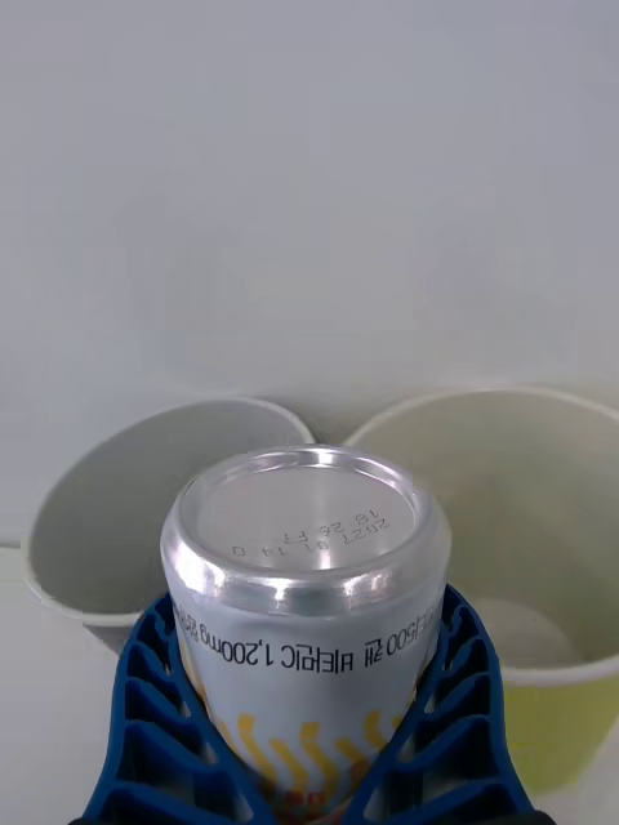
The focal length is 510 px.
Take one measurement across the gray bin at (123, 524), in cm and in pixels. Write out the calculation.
Actual span ≈ 19.0 cm
Edges: (50, 606), (243, 398)
Span in the image = √((243 − 50)² + (606 − 398)²) = 284 px
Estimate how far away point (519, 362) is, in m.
0.338
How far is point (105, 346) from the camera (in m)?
0.404
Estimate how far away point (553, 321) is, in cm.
31.4
